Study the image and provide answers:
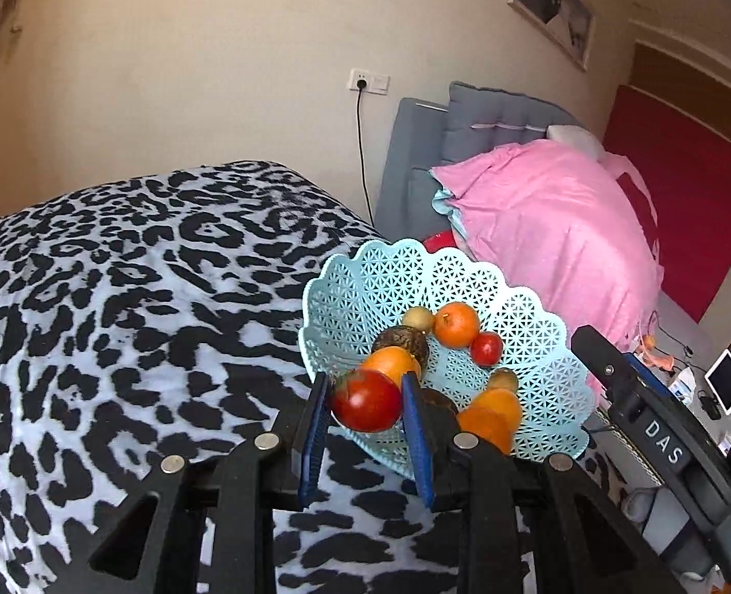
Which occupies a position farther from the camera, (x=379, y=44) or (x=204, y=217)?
(x=379, y=44)

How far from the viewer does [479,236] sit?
106.9 centimetres

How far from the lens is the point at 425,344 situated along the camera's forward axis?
8.91 inches

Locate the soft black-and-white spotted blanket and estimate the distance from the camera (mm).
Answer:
(112, 321), 191 mm

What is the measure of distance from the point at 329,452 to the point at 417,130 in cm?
129.1

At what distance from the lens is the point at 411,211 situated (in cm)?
127.8

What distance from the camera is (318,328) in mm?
197

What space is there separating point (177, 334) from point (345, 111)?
1.16 meters

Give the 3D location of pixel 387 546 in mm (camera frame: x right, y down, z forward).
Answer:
(12, 133, 131)

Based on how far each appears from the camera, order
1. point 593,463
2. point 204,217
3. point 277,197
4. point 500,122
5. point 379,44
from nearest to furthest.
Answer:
1. point 593,463
2. point 204,217
3. point 277,197
4. point 379,44
5. point 500,122

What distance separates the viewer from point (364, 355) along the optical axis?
23.2cm

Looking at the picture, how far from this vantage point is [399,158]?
125.1 cm

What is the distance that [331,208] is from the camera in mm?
414

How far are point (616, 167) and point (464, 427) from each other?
2.09m

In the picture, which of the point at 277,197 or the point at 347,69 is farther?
the point at 347,69

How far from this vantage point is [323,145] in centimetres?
113.4

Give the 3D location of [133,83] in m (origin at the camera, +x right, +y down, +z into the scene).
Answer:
(-0.730, -0.677, 0.620)

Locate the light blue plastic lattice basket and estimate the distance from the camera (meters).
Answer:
[369, 279], 0.257 meters

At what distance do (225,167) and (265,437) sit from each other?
48.7 cm
